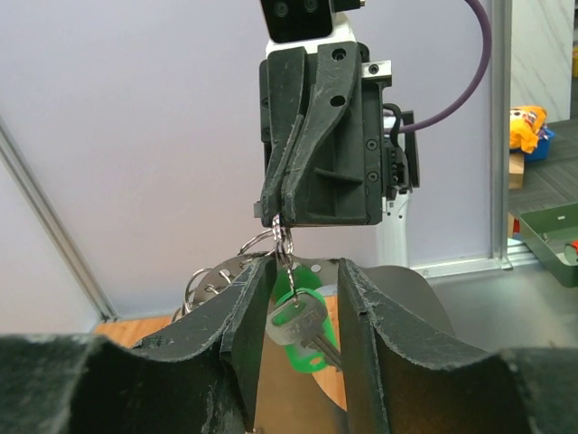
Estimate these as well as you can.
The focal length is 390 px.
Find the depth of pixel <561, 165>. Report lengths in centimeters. about 276.8 cm
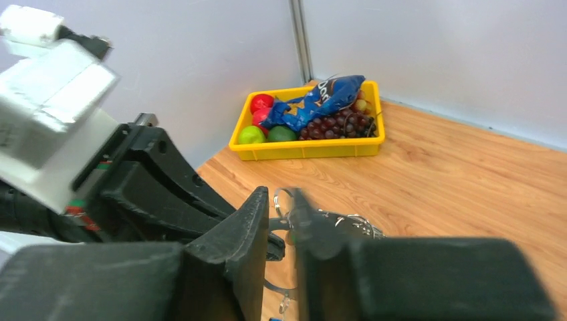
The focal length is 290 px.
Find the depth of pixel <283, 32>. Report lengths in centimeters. about 87.5 cm
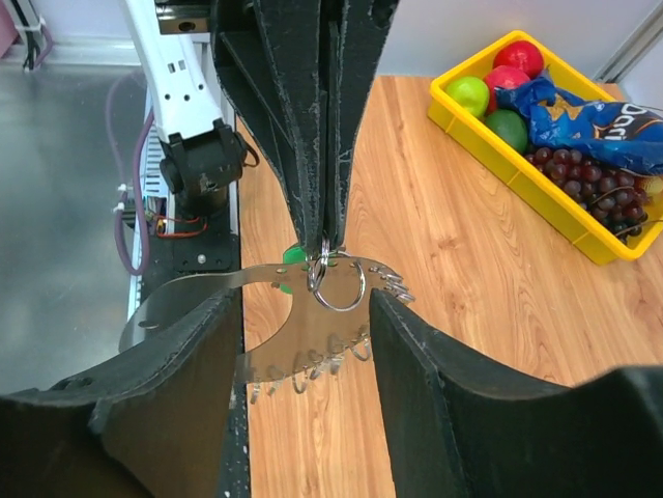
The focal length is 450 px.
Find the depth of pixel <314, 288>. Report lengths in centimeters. about 16.1 cm
